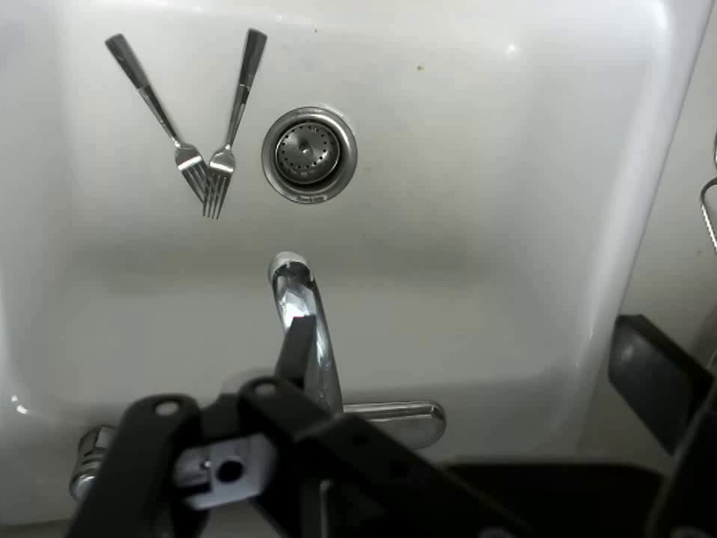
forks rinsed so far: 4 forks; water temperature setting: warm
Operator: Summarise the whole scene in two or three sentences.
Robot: Two forks with dark grey handles lie in a white sink, their tines overlapping, to the left of a round metal drain. A chrome faucet reaches over the basin from the bottom of the view. Black gripper parts fill much of the lower edge, and part of a metal wire object shows at the far right.
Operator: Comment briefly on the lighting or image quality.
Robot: Dim and slightly soft, with muted colours
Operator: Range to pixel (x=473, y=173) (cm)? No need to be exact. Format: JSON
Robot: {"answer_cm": 69}
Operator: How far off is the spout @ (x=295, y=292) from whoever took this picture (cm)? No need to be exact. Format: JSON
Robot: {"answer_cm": 34}
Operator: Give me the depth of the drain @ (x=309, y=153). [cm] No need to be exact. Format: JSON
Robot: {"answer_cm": 64}
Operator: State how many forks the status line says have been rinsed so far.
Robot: 4 forks
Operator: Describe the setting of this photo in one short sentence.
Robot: The camera is looking down into a white sink.
